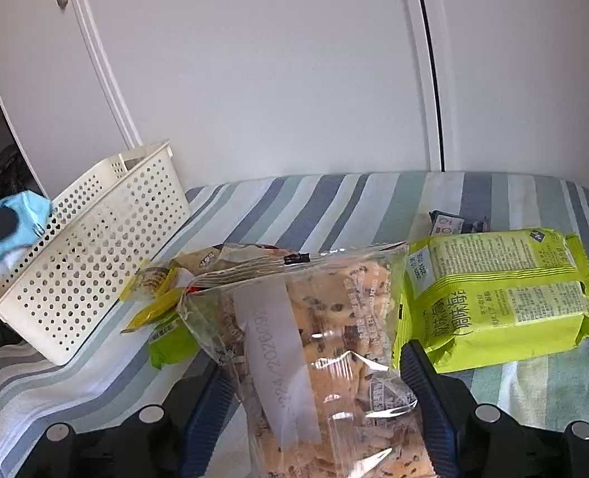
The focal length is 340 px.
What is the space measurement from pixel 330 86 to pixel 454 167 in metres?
0.163

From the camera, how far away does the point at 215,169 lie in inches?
18.96

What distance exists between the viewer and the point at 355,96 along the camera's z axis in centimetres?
34.6

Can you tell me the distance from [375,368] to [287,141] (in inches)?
14.04

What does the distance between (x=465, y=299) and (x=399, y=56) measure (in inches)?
10.17

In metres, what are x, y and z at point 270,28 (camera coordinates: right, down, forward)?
(-0.030, -0.233, 0.328)

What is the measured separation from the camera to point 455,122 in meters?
0.316

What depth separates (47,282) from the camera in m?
0.258

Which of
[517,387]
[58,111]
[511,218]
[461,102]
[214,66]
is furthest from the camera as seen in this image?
[58,111]

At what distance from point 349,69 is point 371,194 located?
13.8 centimetres

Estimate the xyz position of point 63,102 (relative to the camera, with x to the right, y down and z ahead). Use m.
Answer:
(-0.435, -0.259, 0.498)

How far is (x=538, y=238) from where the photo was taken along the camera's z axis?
0.564 ft

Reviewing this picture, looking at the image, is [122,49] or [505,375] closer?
[505,375]

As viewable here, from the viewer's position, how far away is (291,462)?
90mm

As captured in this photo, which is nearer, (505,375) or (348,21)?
(505,375)

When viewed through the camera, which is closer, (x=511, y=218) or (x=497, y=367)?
(x=497, y=367)

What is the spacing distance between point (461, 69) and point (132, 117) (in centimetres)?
46.0

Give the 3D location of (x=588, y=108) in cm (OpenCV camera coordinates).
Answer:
(29.6, -14.1, 23.5)

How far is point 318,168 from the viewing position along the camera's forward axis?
0.421 m

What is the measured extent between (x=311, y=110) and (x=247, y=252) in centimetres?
21.4

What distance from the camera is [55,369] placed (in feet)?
0.876

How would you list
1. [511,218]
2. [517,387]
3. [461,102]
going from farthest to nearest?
[461,102] → [511,218] → [517,387]

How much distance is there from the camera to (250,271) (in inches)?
4.74
